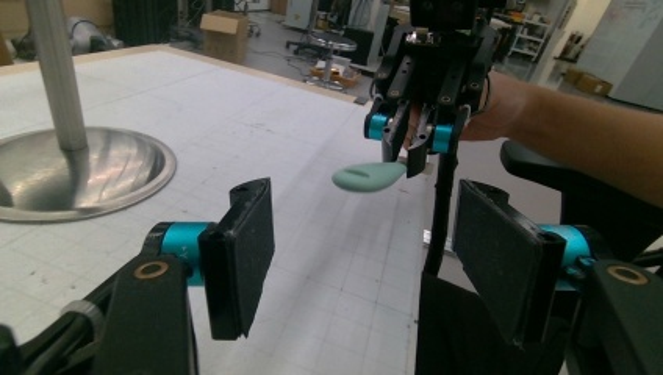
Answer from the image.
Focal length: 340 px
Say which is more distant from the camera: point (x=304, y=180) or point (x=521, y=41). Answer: point (x=521, y=41)
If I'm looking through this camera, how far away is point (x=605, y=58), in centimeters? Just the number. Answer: 430
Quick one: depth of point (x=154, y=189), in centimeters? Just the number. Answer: 27
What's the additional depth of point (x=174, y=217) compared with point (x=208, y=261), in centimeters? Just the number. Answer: 18
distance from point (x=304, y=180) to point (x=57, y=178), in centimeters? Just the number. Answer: 19
